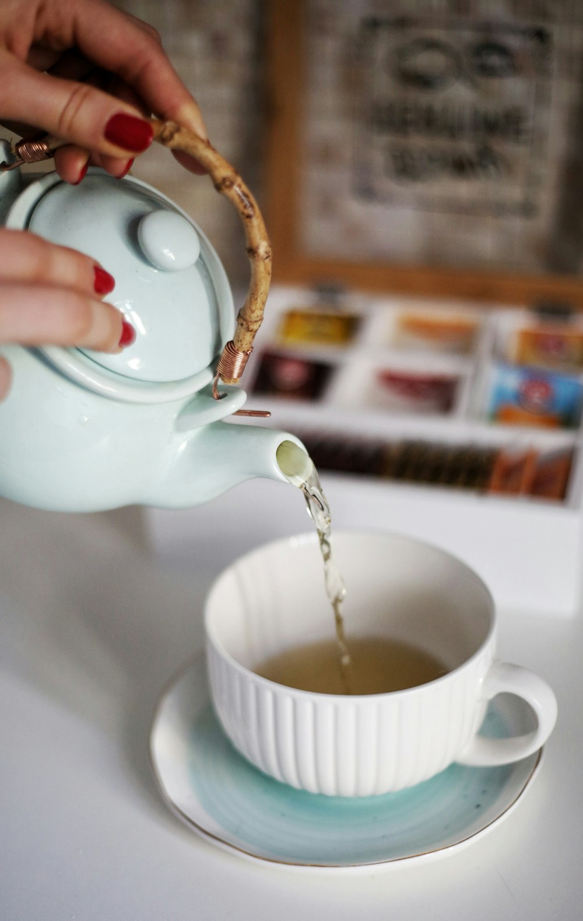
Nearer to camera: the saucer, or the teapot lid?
The teapot lid is the nearer one.
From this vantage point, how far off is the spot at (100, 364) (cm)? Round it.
46 centimeters or so.
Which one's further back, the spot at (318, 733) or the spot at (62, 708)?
the spot at (62, 708)
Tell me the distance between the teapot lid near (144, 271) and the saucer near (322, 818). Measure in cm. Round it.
Roughly 23 centimeters.
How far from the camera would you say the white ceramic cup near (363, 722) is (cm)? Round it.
About 50 centimeters.
